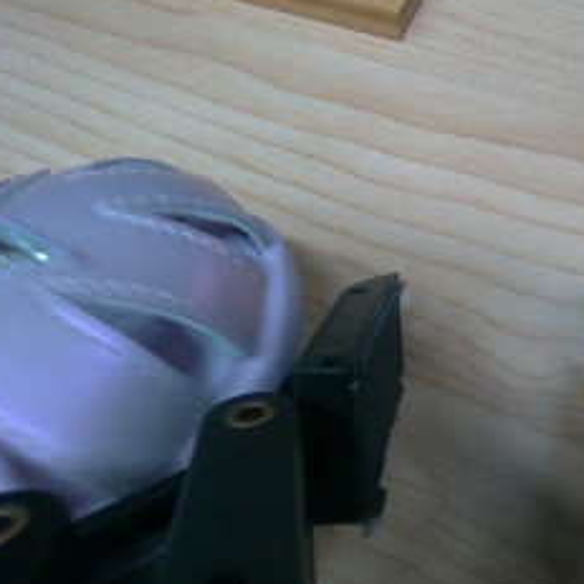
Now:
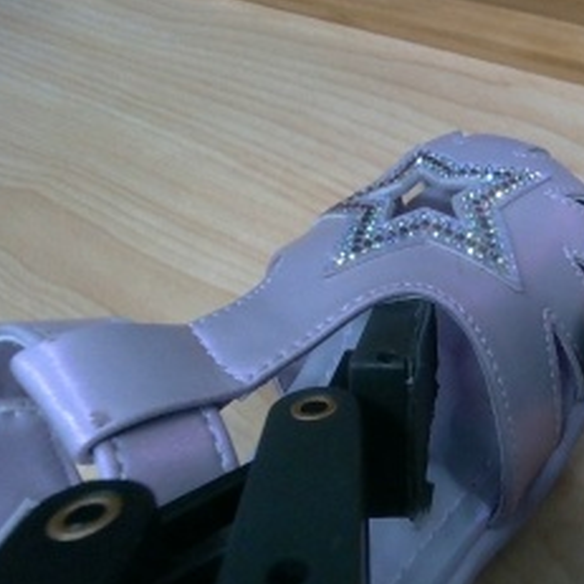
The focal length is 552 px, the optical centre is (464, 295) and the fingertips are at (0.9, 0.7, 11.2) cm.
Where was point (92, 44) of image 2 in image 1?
out of view
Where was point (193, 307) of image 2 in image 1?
out of view
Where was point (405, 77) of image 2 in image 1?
[60, 5]
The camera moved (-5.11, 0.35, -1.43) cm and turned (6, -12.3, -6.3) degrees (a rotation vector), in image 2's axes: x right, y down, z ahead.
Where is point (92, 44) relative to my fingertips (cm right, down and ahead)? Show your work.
Match in image 1: out of view, so can't triangulate
Estimated depth ≈ 24.1 cm
Right of the camera ≈ -16.4 cm
Down from the camera ≈ -11.1 cm
Offset = (right, down, depth) − fingertips = (-16.4, -11.1, 24.1) − (0.9, 0.7, 11.2) = (-17.3, -11.8, 12.9) cm
Is that point where the fingertips would close? no
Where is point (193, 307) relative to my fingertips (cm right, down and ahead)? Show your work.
Match in image 1: out of view, so can't triangulate
Estimated depth ≈ 15.7 cm
Right of the camera = (x − centre x) × depth ÷ focal length = (193 − 464) × 15.7 ÷ 552 = -7.7 cm
Down from the camera = (y − centre y) × depth ÷ focal length = (307 − 295) × 15.7 ÷ 552 = 0.3 cm
Offset = (right, down, depth) − fingertips = (-7.7, 0.3, 15.7) − (0.9, 0.7, 11.2) = (-8.6, -0.4, 4.5) cm
Is that point where the fingertips would close? no
